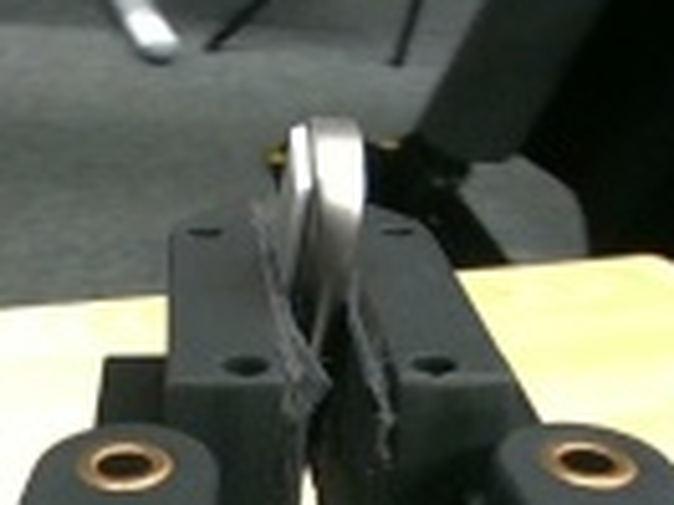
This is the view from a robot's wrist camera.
### Guess how far pixel 651,53 is from the lens. Give it in metres. Return JSON.
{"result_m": 1.57}

### distance camera the fork at 319,196
Give it in metres. Return JSON.
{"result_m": 0.10}

### the depth at pixel 334,28 (metres)? Return JSON.
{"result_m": 2.29}

### Let me know the depth of pixel 472,170. Give it in metres. Return JSON.
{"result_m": 1.93}

### Along the viewing direction, how far away is pixel 594,354 (metres)? Return JSON.
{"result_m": 0.61}

### What is the direct line distance between pixel 594,354 and the fork at 319,196 (metres)? Return JSON.
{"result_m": 0.54}

### In the actual world, pixel 651,53 is how far from pixel 472,170 (metres)? Return JSON.
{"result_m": 0.43}

### Pixel 201,2 — depth (metres)? Return JSON.
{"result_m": 2.15}

